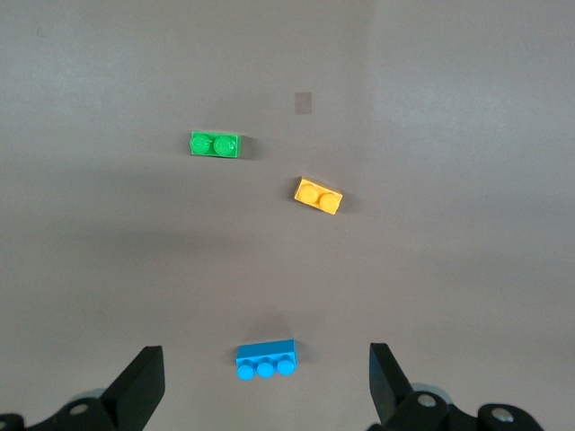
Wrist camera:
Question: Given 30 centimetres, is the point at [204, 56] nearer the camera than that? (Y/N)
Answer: N.

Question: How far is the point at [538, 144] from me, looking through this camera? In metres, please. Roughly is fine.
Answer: 0.51 metres.

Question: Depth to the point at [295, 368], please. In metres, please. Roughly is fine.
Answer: 0.55 metres.

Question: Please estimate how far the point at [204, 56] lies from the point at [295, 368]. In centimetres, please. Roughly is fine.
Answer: 49 centimetres.

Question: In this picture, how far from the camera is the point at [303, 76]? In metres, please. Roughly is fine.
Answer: 0.49 metres.

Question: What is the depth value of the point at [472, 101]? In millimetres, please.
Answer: 499 millimetres.

